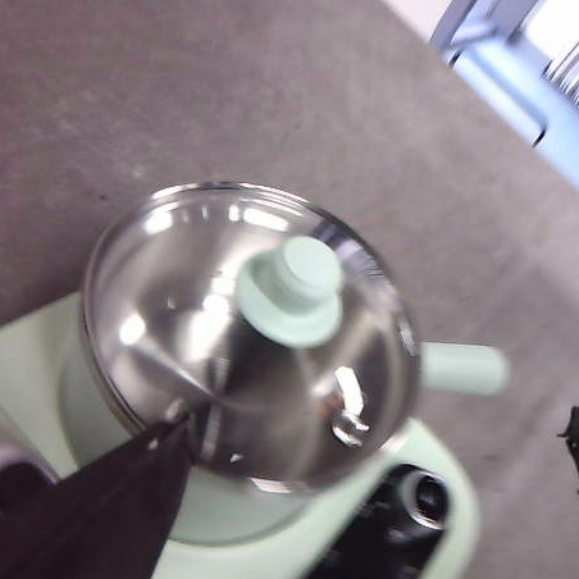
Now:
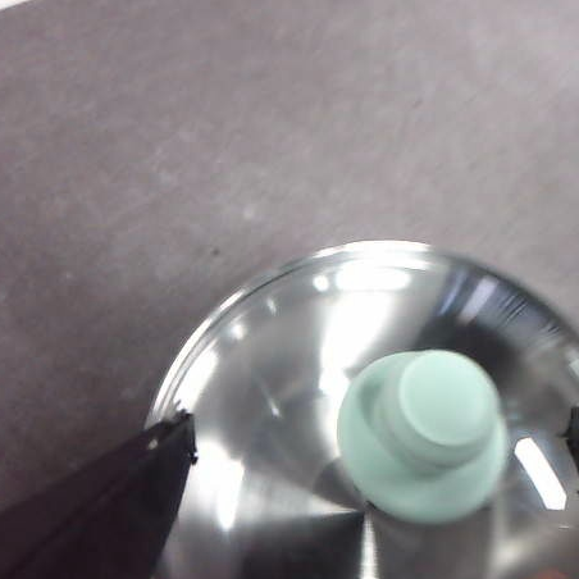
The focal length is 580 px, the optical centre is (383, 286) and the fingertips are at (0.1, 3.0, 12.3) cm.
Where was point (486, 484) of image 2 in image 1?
[324, 329]
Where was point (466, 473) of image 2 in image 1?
[313, 318]
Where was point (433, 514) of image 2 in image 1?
[289, 337]
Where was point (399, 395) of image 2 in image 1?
[284, 253]
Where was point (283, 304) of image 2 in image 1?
[194, 213]
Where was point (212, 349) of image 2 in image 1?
[137, 229]
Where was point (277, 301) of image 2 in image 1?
[189, 210]
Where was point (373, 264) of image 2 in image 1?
[263, 203]
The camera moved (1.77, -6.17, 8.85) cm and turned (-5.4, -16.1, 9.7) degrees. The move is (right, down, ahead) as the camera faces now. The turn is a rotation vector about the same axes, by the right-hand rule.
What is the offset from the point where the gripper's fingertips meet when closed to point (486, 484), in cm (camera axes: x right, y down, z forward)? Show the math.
Same point in image 1: (324, 329)
Lens distortion: small
Without the rotation = (324, 329) rotated by (5.4, 16.1, -9.7) degrees = (491, 270)
Shift in y = 270 − 484 = -214 px
Pixels from centre = 270 − 286 = -16 px
Depth = (focal length × move down − pixels from centre × move ahead) / shift = (580 × (-6.17) − (-16) × 8.85) / (-214) = (-3578.6 − (-141.6)) / (-214) = -3437 / (-214) = 16.1 cm
Right of the camera = (x − centre x) × depth / focal length = (486 − 383) × 16.1 / 580 = 2.9 cm
Down from the camera = (y − centre y) × depth / focal length = (484 − 286) × 16.1 / 580 = 5.5 cm
From the fingertips = (right, down, depth) − fingertips = (2.9, 5.5, 16.1) − (0.1, 3.0, 12.3) = (2.8, 2.5, 3.8) cm
Would closing now pinch that exact spot? no
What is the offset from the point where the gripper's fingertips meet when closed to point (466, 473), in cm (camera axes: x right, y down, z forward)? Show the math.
Same point in image 1: (313, 318)
Lens distortion: small
Without the rotation = (313, 318) rotated by (5.4, 16.1, -9.7) degrees = (478, 261)
Shift in y = 261 − 473 = -212 px
Pixels from centre = 261 − 286 = -25 px
Depth = (focal length × move down − pixels from centre × move ahead) / shift = (580 × (-6.17) − (-25) × 8.85) / (-212) = (-3578.6 − (-221.25)) / (-212) = -3357.35 / (-212) = 15.8 cm
Right of the camera = (x − centre x) × depth / focal length = (466 − 383) × 15.8 / 580 = 2.3 cm
Down from the camera = (y − centre y) × depth / focal length = (473 − 286) × 15.8 / 580 = 5.1 cm
From the fingertips = (right, down, depth) − fingertips = (2.3, 5.1, 15.8) − (0.1, 3.0, 12.3) = (2.2, 2.1, 3.5) cm
Would closing now pinch that exact spot? no
